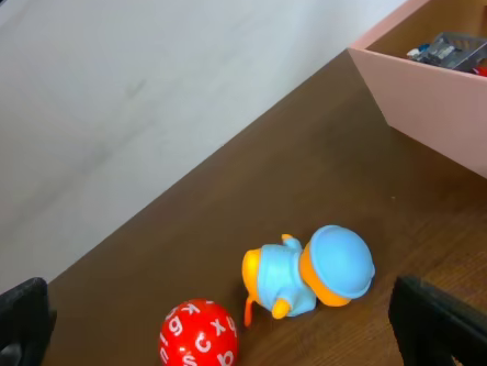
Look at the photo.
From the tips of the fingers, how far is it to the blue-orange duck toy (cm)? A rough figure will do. About 20 centimetres
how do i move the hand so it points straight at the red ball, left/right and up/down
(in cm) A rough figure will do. Left: 2 centimetres, then down: 15 centimetres
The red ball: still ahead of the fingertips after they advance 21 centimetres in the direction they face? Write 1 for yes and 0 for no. 0
